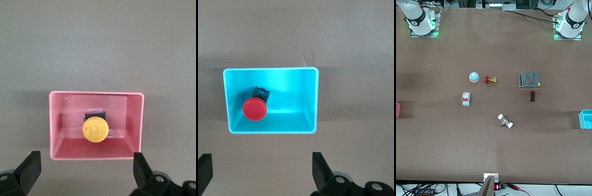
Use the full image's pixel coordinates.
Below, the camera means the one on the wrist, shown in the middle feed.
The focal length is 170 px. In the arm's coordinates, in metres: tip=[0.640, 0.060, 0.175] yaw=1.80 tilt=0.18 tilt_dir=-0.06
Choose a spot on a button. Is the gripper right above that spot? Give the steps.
Button: at (253, 109)
Where the gripper would land: (273, 100)
Offset right in the image ≈ -0.025 m
Offset up in the image ≈ 0.012 m, after correcting for the viewing angle (in raw pixels, the point is below the landing spot)
Image right, in the arm's axes = (cos(yaw), sin(yaw)) = (cos(1.80), sin(1.80)) = (-0.227, 0.974)
Image up, in the arm's axes = (-sin(yaw), cos(yaw)) = (-0.974, -0.227)
Move = offset right * image right + offset up * image up = -0.025 * (-0.227, 0.974) + 0.012 * (-0.974, -0.227) = (-0.006, -0.027) m
Target = tip + move = (0.640, 0.060) + (-0.006, -0.027) = (0.634, 0.033) m
Distance to move = sqrt((-0.006)^2 + (-0.027)^2) = 0.028 m
Lined up (within 0.02 m)? 0.028 >= 0.02, so no
